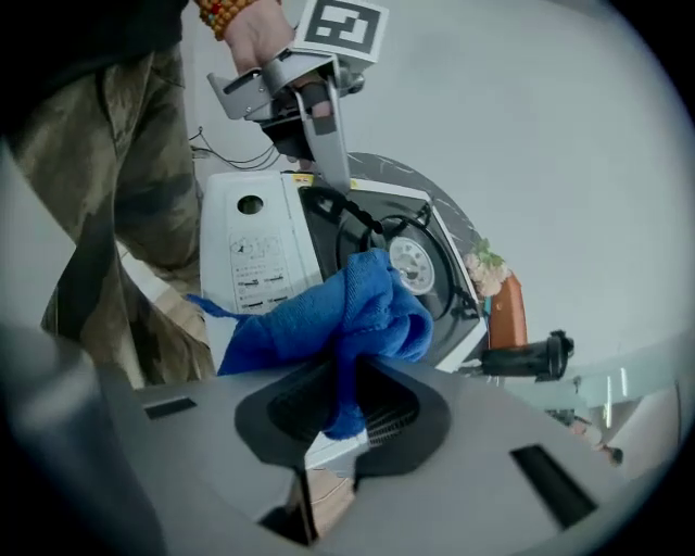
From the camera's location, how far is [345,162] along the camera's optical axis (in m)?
0.14

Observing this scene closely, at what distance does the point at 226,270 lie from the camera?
0.10 m

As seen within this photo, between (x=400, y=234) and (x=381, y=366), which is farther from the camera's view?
(x=400, y=234)

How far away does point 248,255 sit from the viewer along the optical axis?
10.6 cm

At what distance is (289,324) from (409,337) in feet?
0.27

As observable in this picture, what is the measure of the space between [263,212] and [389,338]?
0.14m

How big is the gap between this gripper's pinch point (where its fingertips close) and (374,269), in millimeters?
62

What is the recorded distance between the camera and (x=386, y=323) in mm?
104

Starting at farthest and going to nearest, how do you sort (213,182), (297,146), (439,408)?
1. (297,146)
2. (213,182)
3. (439,408)

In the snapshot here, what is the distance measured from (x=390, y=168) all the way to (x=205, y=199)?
0.45 metres

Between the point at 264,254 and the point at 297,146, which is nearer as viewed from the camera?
the point at 264,254

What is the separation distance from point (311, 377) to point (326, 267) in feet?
0.26

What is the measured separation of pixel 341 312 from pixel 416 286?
99mm

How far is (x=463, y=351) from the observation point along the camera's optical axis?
164 mm

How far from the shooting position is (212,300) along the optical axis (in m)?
0.09

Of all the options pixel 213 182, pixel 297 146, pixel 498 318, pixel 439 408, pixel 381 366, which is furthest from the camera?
pixel 498 318

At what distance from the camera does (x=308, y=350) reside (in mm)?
93

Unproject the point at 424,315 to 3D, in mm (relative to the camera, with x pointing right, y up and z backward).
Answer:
(53, -29, -108)

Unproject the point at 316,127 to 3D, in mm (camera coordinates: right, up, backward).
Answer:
(-27, 125, -110)

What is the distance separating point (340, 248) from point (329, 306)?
0.199 feet

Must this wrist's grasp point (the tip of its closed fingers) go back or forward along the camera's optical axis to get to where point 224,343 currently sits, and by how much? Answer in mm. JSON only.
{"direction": "back", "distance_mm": 23}

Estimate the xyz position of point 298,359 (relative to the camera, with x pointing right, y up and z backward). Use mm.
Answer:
(-30, -51, -90)

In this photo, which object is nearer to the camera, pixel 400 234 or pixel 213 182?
pixel 213 182

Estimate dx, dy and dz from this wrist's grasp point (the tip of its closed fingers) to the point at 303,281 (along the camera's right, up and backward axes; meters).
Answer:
(-0.025, 0.048, -0.011)

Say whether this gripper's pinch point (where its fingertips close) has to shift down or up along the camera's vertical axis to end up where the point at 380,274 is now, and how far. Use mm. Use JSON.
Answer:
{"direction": "up", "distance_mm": 53}

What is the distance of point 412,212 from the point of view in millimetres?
213

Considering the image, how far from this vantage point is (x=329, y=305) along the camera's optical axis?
3.91 inches
